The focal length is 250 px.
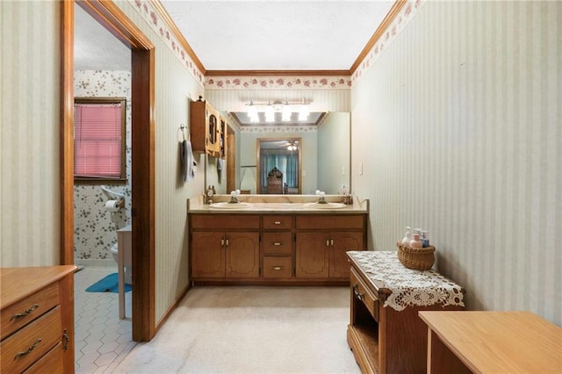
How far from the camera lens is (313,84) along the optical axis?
125 inches

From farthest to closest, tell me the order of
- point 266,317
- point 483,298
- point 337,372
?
point 266,317
point 337,372
point 483,298

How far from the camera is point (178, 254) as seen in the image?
8.02 ft

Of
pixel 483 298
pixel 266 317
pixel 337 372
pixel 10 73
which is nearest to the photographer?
pixel 10 73

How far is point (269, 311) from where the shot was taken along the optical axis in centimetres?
226

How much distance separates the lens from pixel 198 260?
2.70m

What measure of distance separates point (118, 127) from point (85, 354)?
2.53 m

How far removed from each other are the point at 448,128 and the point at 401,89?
0.67 metres

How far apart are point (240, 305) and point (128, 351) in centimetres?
91

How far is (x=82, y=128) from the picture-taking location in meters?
3.20

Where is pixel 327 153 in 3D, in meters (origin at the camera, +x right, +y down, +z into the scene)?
(0.58, -0.43, 3.21)

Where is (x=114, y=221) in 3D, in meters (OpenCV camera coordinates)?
(-2.12, 0.44, 3.22)

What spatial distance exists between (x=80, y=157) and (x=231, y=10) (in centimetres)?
270

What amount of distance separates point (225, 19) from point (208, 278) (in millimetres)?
2459

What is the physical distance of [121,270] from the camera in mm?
2154

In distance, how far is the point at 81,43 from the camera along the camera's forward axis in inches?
95.9

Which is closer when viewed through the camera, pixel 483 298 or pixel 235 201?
pixel 483 298

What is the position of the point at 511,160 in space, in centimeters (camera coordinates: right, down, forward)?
(92, -11, 101)

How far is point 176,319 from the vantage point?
6.98ft

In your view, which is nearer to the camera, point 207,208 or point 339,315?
point 339,315

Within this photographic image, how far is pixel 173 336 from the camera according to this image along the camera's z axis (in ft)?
6.19

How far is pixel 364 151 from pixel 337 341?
181 cm
